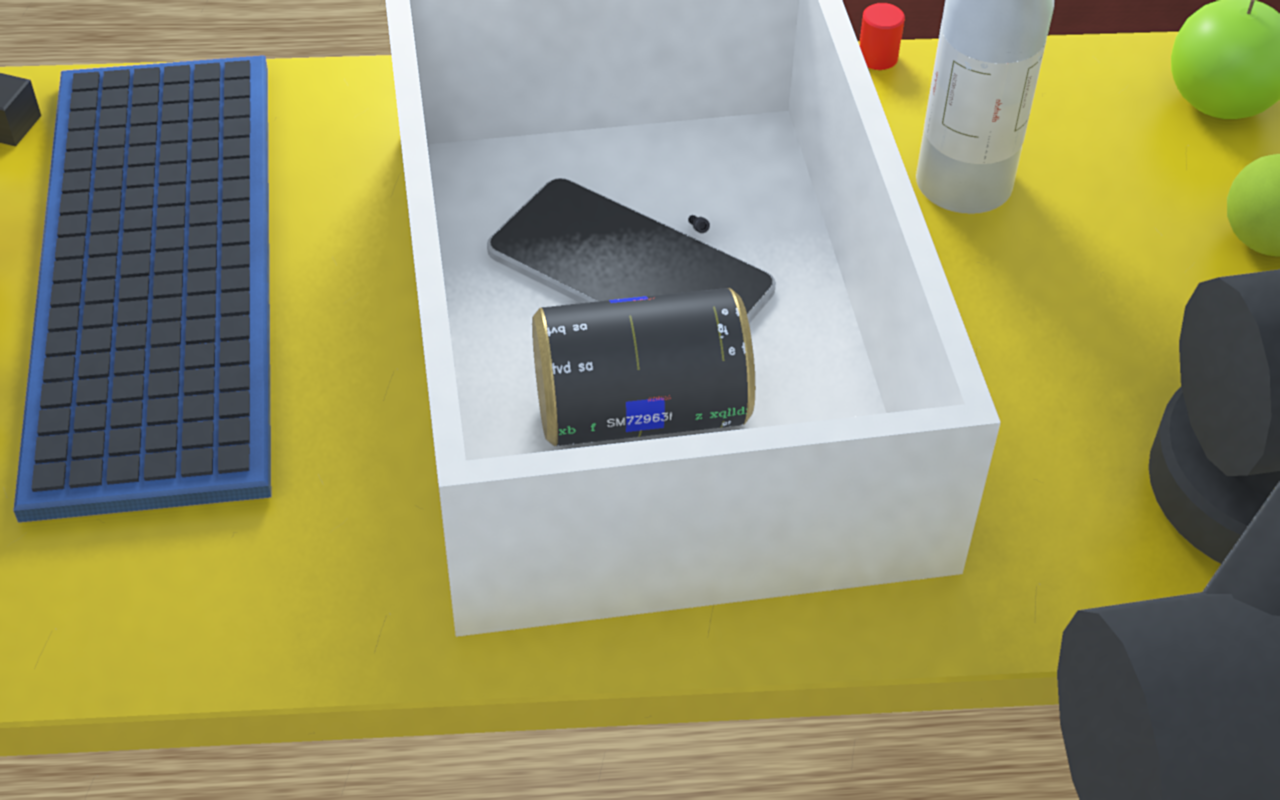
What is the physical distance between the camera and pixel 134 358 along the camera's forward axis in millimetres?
1004

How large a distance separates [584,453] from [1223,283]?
32.1 centimetres

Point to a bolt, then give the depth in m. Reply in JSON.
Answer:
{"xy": [699, 223], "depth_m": 1.078}

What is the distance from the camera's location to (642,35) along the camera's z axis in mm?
1107

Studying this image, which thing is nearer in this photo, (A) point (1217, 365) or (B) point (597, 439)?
(A) point (1217, 365)

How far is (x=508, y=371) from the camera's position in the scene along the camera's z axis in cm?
102.1

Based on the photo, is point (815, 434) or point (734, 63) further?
point (734, 63)

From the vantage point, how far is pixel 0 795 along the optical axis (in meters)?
1.758

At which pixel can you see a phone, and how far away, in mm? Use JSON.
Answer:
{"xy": [615, 251], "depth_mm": 1073}

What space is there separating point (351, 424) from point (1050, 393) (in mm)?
387

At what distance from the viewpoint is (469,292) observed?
1061 millimetres

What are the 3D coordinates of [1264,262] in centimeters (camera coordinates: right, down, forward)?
(37.2, -8.2, 109.0)

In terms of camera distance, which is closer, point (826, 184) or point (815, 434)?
point (815, 434)

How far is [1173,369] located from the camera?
3.387 ft

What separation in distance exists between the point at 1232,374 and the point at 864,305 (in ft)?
0.717

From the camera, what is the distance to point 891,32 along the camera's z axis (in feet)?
3.870

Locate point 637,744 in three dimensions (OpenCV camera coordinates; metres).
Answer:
(-0.002, 0.340, 1.804)

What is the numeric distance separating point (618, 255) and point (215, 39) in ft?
5.294

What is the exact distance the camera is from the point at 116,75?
1.163 meters
